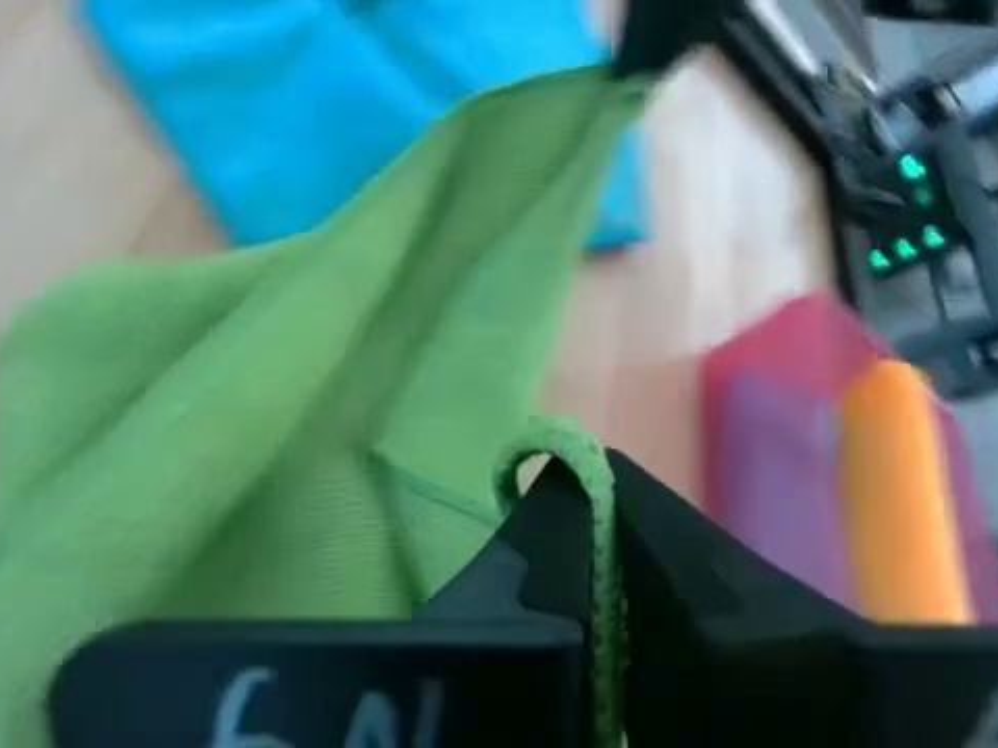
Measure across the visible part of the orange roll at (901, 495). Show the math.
Actual span ≈ 5.2 cm
Edges: (843, 506), (951, 487)
Apparent span = √((951 - 843)² + (506 - 487)²) = 110 px
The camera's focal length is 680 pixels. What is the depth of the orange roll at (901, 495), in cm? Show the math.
Depth = focal length × actual span / apparent span = 680 × 5.2 / 110 = 32.1 cm
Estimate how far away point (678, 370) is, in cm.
33.5
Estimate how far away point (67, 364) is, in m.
0.148
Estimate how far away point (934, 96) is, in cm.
350.6
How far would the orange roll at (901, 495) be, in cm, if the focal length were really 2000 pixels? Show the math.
Depth = focal length × actual span / apparent span = 2000 × 5.2 / 110 = 94.5 cm
